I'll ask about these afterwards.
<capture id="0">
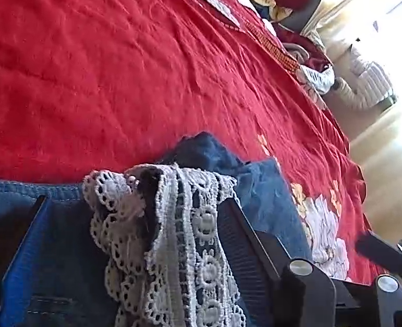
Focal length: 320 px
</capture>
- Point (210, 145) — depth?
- 19.8 centimeters
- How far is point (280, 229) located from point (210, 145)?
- 7.9 centimeters
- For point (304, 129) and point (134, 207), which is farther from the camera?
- point (304, 129)
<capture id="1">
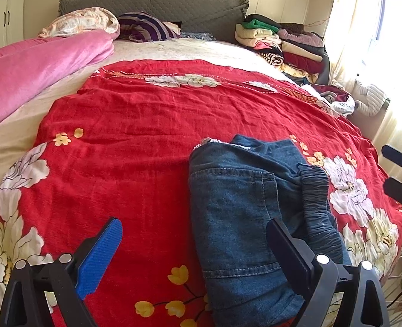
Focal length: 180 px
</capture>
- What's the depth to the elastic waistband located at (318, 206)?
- 15.2 centimeters
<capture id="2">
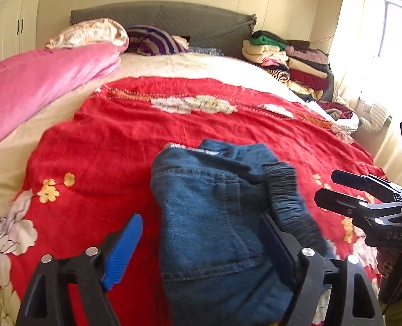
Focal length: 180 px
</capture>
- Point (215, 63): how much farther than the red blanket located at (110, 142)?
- 81.2 centimeters
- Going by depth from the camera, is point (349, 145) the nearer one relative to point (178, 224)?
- no
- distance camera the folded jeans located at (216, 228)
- 13.2 centimeters
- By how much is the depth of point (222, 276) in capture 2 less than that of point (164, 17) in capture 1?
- 135.5 centimeters
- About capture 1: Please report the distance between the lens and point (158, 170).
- 21.8 centimeters
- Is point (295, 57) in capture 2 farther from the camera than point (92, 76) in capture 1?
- yes
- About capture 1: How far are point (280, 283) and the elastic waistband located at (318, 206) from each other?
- 8.5 centimeters
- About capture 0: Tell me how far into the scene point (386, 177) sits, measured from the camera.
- 150.2 centimeters
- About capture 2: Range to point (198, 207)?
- 14.1 centimeters
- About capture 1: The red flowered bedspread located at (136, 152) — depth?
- 23.3 centimeters
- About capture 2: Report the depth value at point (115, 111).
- 30.7 centimeters
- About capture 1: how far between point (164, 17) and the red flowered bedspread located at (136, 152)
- 197.8 centimeters
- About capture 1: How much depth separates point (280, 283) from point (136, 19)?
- 98.8 centimeters
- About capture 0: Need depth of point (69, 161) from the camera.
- 14.2 centimeters
